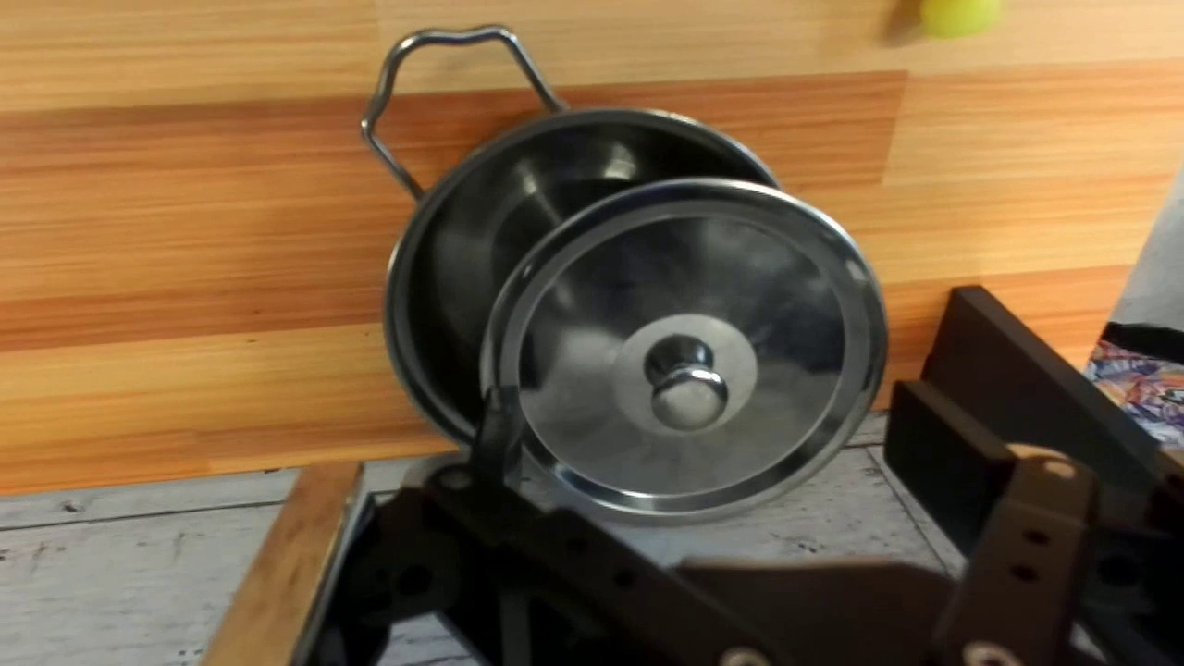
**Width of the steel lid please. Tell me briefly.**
It measures about 0.092 m.

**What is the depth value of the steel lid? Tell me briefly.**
Roughly 0.149 m from the viewpoint.

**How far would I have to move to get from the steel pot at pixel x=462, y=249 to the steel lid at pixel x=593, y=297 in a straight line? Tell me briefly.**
Roughly 0.035 m.

